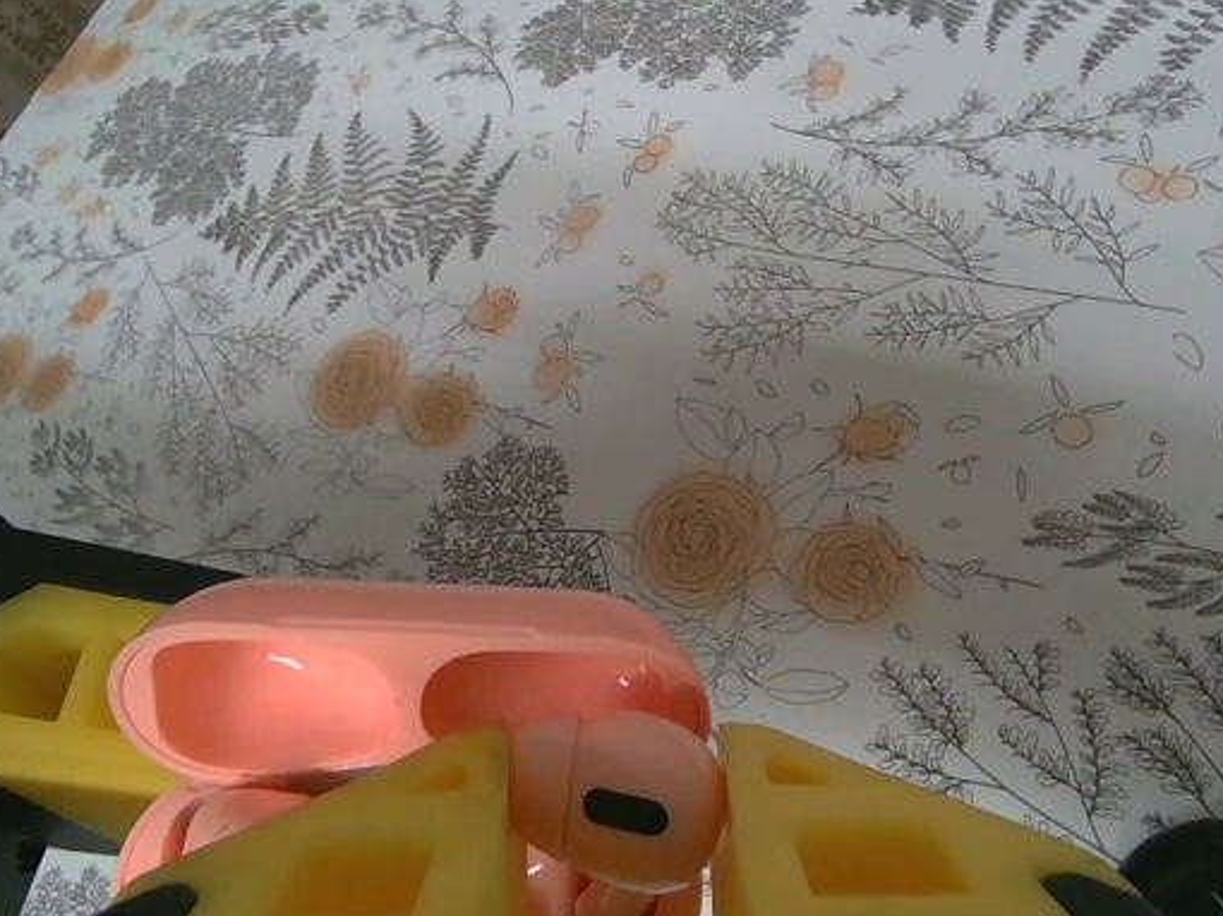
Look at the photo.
The width of the small glossy pink earbud @ 615,792 is 17 mm.
